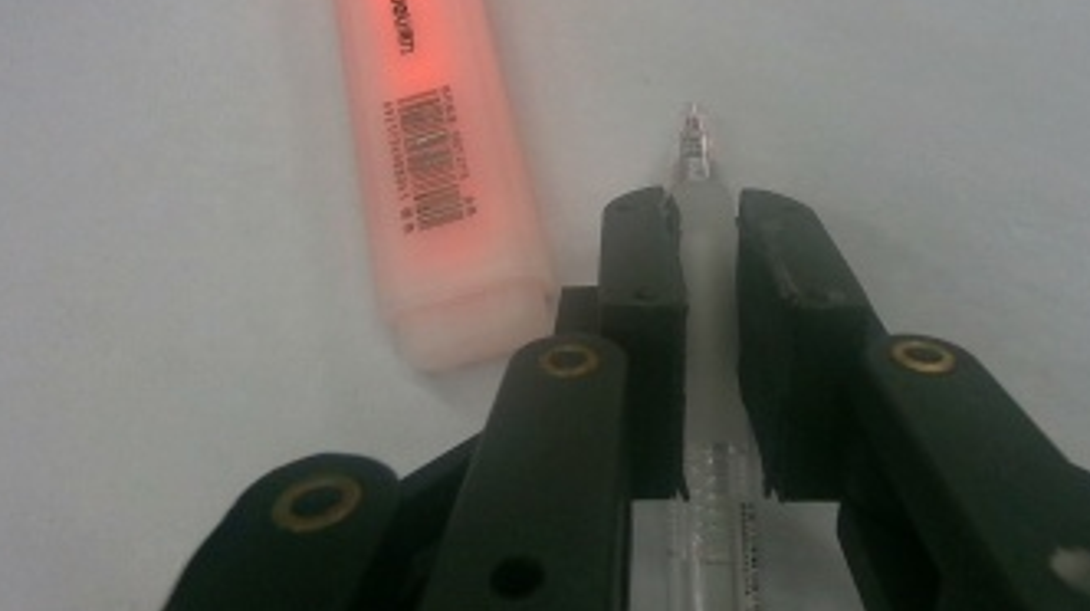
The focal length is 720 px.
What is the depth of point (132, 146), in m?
0.126
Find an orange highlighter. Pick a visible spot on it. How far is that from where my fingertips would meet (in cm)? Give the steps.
Where the fingertips would meet: pixel (708, 297), depth: about 11.2 cm
Orange highlighter: pixel (461, 264), depth: about 10.0 cm
Forward = object depth - fingertip depth = 10.0 - 11.2 = -1.2 cm
Right of the fingertips: about -3.6 cm
Down from the fingertips: about -0.5 cm
Distance = sqrt(forward^2 + right^2 + down^2) = sqrt((-1.2)^2 + (-3.6)^2 + (-0.5)^2) = 3.8 cm
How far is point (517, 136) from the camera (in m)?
0.114
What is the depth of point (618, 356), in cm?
7.4
